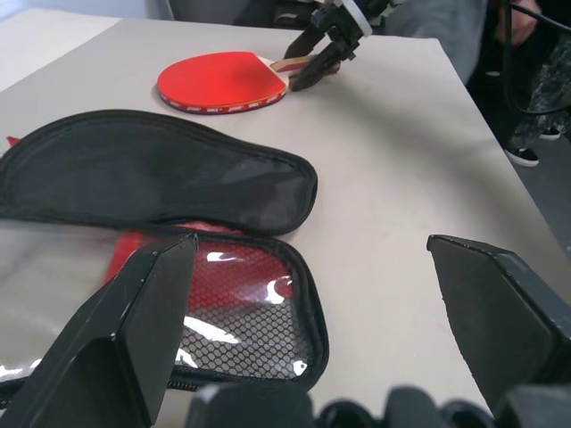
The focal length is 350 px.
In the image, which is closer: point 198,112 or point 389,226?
point 389,226

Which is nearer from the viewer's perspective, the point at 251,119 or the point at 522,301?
the point at 522,301

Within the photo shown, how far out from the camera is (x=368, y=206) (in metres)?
0.32

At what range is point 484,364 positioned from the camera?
0.08 m

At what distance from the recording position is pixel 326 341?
21.5 cm

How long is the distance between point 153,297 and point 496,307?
70 mm

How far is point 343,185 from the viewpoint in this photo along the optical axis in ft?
1.11

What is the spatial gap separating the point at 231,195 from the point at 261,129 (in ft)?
0.41

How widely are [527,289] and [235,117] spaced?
1.310 ft

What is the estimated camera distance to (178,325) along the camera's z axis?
8.7cm

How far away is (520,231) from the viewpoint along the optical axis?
11.60 inches

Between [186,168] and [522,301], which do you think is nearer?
[522,301]

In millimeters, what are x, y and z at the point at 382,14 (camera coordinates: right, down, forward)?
(118, -244, 420)

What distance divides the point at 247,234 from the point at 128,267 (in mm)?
213

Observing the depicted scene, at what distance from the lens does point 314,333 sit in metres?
0.22

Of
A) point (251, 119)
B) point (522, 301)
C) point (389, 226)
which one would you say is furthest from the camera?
point (251, 119)

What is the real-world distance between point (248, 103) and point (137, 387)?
0.42 m

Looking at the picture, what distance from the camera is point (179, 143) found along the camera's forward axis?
0.38m

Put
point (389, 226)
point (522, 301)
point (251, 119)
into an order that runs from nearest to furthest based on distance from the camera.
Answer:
point (522, 301) → point (389, 226) → point (251, 119)

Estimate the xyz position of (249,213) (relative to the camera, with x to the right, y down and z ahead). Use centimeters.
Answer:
(-3.0, -0.2, 29.9)

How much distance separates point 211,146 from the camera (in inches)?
14.70

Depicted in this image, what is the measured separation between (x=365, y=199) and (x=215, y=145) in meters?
0.17

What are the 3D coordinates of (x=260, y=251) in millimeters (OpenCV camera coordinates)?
(-19, 28, 267)
